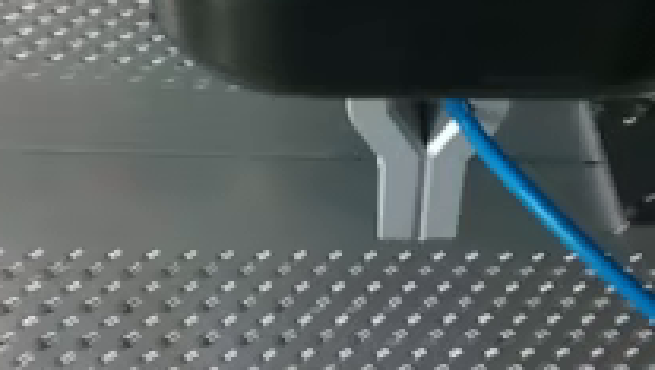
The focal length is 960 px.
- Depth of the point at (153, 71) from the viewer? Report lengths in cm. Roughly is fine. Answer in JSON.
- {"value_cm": 60}
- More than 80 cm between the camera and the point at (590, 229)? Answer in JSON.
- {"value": false}
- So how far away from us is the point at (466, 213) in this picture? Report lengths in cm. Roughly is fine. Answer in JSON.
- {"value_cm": 57}
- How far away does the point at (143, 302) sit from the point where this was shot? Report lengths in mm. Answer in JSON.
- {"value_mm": 506}
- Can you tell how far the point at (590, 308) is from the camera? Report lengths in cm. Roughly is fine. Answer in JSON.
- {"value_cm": 54}
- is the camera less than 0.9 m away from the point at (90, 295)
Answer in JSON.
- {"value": true}
